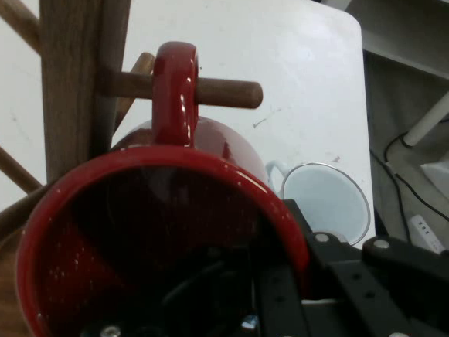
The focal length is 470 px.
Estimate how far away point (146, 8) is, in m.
0.579
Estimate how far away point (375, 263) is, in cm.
13.6
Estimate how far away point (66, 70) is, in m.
0.153
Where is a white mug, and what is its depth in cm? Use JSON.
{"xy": [331, 201], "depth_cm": 44.1}
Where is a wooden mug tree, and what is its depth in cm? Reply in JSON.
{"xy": [79, 36], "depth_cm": 14.1}
